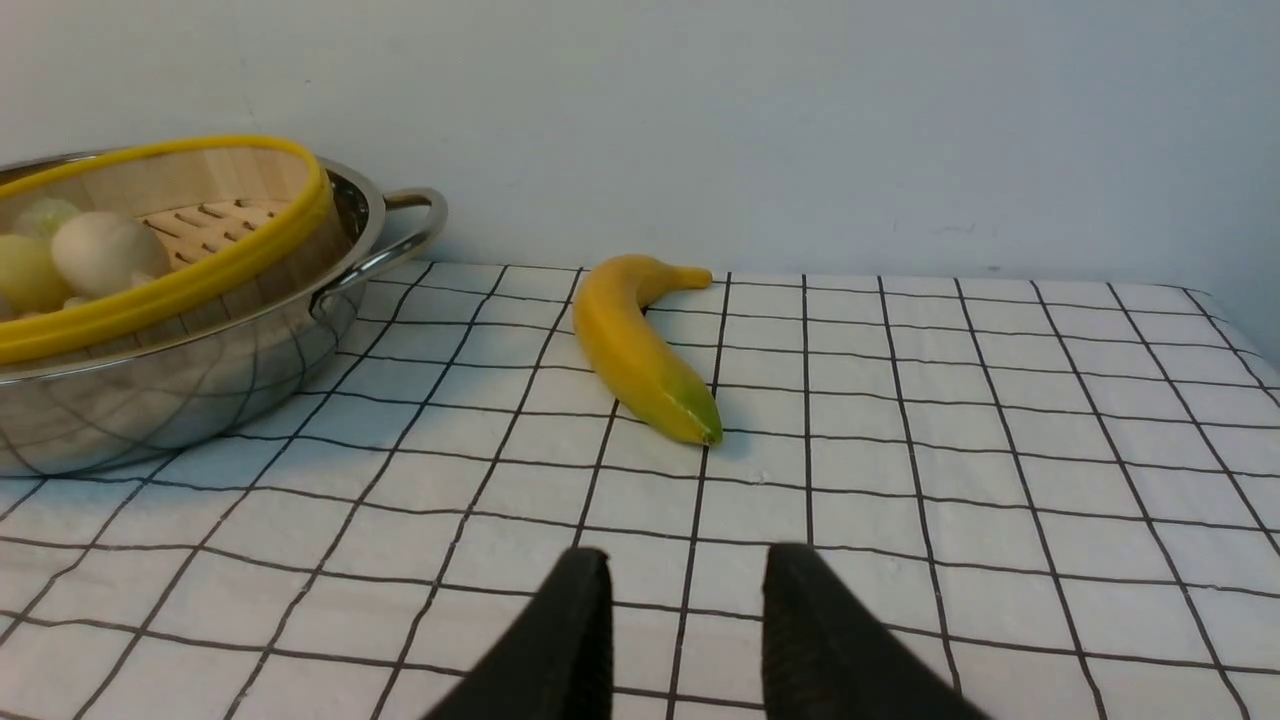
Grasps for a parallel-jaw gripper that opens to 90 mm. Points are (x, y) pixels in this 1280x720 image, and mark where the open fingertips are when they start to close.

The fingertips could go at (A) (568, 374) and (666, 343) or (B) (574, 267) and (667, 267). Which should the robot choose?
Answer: A

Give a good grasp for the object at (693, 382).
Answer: [[551, 374], [684, 347]]

